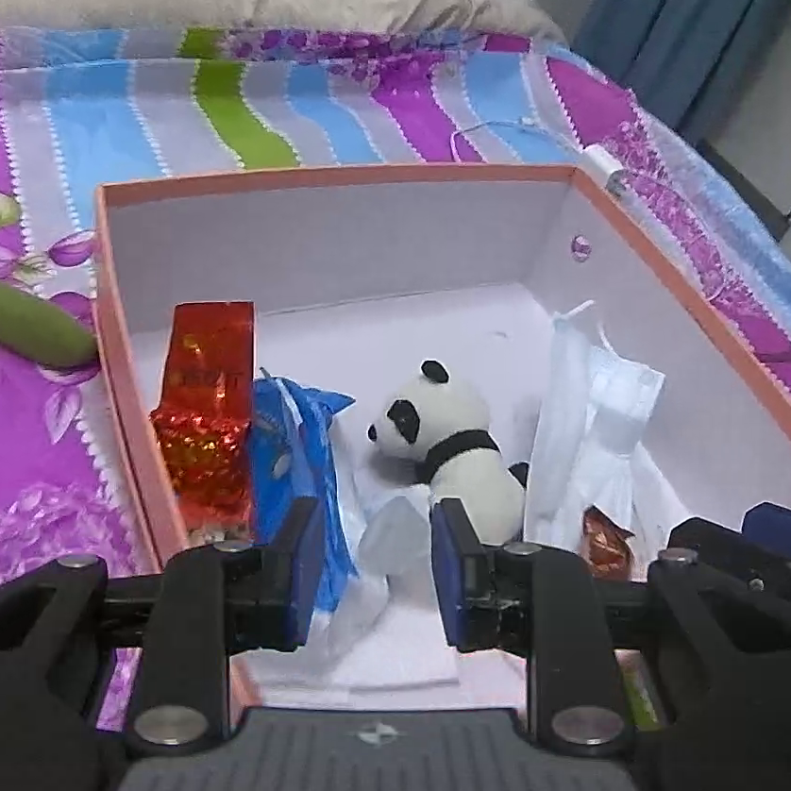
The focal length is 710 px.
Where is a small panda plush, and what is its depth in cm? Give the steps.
Position in the image: (432, 425)
Opposite edges: (397, 390), (523, 512)
Size in pixels = √((523 - 397)² + (512 - 390)²) = 175 px
Actual size ≈ 9.6 cm
Distance = focal length · actual size / size in pixels = 710 · 9.6 / 175 = 38.9 cm
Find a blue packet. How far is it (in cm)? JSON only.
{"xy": [291, 459], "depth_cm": 33.0}
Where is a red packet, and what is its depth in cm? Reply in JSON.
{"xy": [202, 420], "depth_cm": 35.0}
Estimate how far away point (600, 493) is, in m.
0.41
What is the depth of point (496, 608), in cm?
10.0
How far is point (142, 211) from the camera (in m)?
0.36
